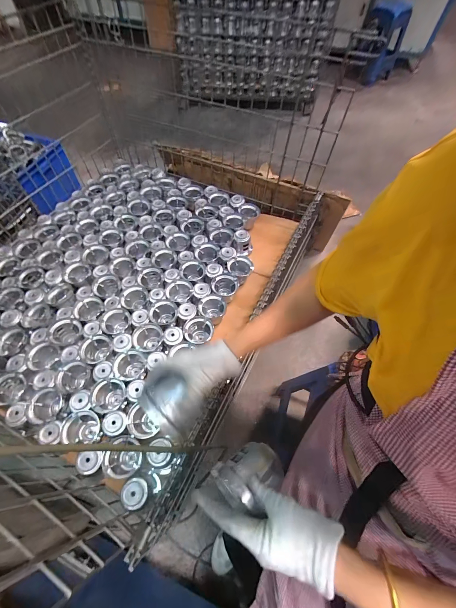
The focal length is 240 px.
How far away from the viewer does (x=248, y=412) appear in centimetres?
96.9

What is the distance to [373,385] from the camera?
0.869 feet

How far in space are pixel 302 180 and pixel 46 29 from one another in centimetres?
92.5

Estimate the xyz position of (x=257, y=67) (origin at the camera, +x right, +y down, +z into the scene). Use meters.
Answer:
(0.197, -1.640, 1.882)

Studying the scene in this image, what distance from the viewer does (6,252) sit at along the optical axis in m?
0.859

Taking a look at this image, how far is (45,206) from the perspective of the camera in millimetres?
1028

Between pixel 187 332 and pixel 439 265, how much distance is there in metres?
0.657

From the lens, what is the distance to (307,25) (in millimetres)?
1683

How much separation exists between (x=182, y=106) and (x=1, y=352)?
2.270m

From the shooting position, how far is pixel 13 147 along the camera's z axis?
4.164 ft

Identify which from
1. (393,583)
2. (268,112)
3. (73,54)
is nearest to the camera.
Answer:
(393,583)

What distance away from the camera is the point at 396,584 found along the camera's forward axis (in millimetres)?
202

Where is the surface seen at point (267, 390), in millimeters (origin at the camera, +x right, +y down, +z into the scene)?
(168, 377, 1023)

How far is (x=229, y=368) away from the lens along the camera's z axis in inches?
13.13

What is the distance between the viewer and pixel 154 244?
0.911 metres

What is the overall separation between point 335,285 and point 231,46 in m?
2.198

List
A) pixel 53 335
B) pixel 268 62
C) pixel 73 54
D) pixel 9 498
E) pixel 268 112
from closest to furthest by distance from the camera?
pixel 9 498 < pixel 53 335 < pixel 73 54 < pixel 268 62 < pixel 268 112

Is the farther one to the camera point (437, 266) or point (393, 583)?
point (393, 583)

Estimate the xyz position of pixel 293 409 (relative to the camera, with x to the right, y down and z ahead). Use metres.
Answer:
(0.255, 0.425, 0.943)

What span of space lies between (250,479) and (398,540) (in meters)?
0.209

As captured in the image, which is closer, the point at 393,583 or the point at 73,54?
the point at 393,583

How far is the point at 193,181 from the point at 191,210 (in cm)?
16.2
